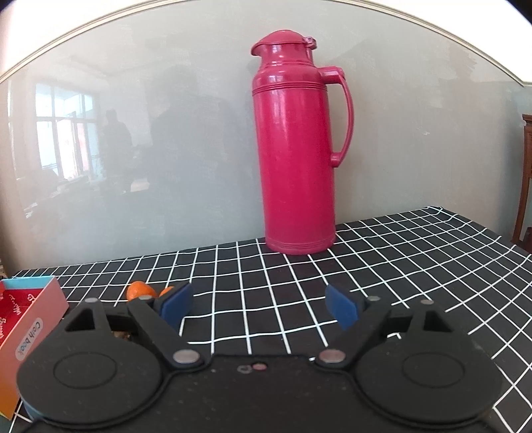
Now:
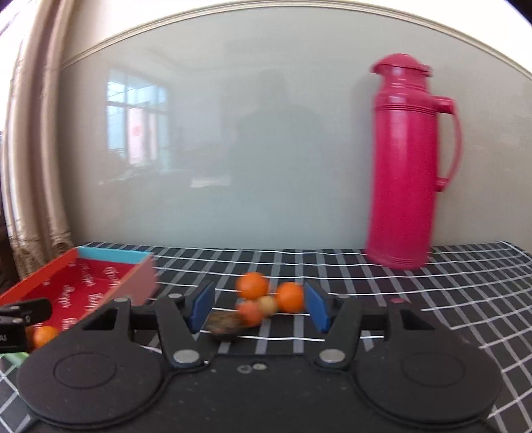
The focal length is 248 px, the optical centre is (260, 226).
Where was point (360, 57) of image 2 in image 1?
[244, 41]
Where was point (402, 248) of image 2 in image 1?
[299, 232]
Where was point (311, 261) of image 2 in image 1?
[207, 258]
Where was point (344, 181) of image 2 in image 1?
[235, 171]
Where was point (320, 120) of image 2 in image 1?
[203, 114]
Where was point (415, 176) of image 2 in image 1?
[301, 156]
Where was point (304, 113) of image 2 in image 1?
[186, 109]
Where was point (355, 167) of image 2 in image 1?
[245, 155]
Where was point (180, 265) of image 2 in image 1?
[89, 281]
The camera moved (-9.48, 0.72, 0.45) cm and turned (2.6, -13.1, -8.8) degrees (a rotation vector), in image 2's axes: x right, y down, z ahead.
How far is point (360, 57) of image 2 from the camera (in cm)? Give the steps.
Same point in image 1: (244, 41)
Lens distortion: too large to triangulate
Depth by eye ~ 39.8 cm
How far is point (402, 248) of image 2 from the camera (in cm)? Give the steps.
Same point in image 1: (299, 232)
Lens distortion: too large to triangulate
Depth by eye ~ 38.3 cm
